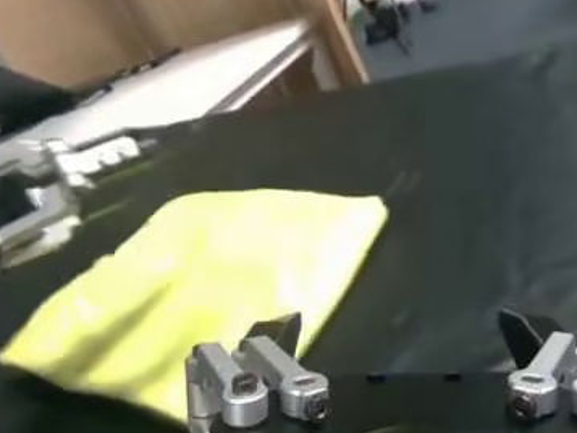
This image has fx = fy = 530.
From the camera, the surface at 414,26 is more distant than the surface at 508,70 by 125 inches.
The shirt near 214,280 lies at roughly 16 inches from the camera.
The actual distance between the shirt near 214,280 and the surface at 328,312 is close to 4 inches.
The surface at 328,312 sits 14 inches from the camera.
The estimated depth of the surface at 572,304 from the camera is 11 inches.
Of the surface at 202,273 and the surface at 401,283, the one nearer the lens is the surface at 401,283.
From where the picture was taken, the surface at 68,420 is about 16 inches away.
